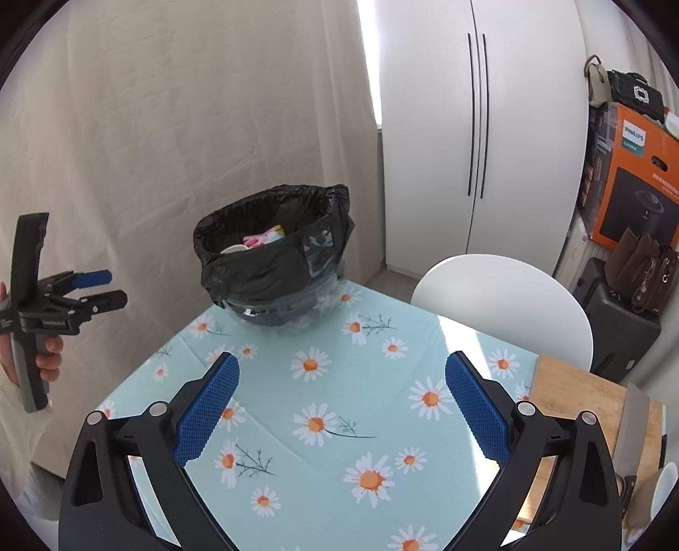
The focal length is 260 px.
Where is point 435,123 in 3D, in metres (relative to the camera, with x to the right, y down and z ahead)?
(0.440, -0.717, 0.967)

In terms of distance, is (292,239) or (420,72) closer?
(292,239)

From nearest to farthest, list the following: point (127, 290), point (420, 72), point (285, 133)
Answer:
point (127, 290) < point (285, 133) < point (420, 72)

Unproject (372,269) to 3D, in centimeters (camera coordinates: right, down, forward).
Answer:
(20.6, -7.8, 158.7)

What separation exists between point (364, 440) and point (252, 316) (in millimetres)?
247

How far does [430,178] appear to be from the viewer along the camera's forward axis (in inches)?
45.39

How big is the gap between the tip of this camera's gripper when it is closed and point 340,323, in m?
0.311

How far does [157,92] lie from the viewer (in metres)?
0.381

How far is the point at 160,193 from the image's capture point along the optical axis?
0.503m

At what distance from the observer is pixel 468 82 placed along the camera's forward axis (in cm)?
74.7

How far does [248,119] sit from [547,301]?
850 mm

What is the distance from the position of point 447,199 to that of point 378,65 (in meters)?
0.757

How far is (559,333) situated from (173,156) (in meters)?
0.900

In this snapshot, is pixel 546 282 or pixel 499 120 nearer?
pixel 546 282

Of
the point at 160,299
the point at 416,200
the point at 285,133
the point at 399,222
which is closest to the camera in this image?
the point at 160,299

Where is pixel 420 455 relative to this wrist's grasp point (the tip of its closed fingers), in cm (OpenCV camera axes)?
(9.8, 17.4, 12.4)

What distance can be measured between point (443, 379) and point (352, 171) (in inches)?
38.63

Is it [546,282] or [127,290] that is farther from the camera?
[127,290]

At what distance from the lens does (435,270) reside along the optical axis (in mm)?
476

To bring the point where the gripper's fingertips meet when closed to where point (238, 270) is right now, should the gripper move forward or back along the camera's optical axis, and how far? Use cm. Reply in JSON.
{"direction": "forward", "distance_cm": 18.3}

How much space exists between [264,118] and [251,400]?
74.8 centimetres

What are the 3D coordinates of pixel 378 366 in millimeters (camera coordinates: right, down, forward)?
(58, 123, 365)

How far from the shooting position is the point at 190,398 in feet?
0.238

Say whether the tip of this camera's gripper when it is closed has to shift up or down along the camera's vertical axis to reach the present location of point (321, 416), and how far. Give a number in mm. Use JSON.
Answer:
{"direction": "down", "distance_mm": 141}

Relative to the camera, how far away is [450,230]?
4.099 ft

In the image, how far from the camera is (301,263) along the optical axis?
1.063 feet

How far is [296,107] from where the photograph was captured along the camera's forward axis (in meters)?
0.725
